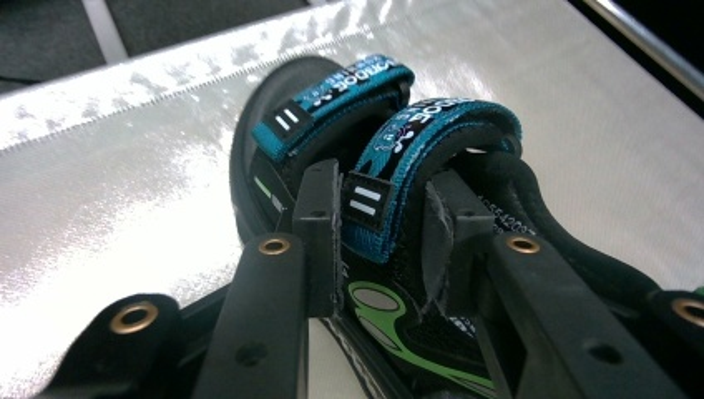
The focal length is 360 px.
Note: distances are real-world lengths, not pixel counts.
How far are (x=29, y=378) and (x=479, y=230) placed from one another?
0.16 metres

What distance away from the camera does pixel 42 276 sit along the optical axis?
0.14 meters

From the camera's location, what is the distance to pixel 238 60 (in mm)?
195

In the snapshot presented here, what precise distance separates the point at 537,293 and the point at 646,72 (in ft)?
0.90

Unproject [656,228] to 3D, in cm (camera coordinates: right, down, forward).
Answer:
(16.3, 1.5, 19.2)

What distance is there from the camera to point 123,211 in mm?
154

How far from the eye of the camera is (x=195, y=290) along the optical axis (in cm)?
14.5

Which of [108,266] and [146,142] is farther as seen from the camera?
[146,142]

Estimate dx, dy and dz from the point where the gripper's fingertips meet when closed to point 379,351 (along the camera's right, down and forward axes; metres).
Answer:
(0.004, 0.053, 0.008)

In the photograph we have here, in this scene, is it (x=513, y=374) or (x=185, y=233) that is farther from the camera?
(x=185, y=233)

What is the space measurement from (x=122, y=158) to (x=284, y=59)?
9.8 cm

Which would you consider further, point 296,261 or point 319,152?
point 319,152

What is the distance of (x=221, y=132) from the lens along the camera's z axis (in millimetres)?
177

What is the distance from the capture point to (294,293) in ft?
0.21

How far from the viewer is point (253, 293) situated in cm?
6.3

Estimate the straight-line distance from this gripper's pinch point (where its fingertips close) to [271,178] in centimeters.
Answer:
3.7

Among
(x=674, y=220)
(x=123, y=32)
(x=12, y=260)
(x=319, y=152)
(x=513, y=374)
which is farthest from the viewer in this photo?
(x=123, y=32)

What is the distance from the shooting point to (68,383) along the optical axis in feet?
0.16

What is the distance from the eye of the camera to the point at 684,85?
0.802 feet

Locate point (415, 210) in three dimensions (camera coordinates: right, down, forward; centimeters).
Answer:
(1.7, 0.3, 9.6)

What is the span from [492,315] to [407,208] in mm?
33

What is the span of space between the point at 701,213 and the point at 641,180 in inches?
1.39

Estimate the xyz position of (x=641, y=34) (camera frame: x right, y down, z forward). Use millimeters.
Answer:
(206, -118, 255)

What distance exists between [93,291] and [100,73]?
10.8 centimetres

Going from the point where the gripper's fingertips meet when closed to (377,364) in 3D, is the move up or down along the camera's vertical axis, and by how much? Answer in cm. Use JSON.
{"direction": "down", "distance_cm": 5.7}

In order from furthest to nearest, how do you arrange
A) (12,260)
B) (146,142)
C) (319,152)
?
(146,142) → (12,260) → (319,152)

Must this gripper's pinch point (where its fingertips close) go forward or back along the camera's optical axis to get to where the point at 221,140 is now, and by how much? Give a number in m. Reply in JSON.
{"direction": "forward", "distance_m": 0.067}
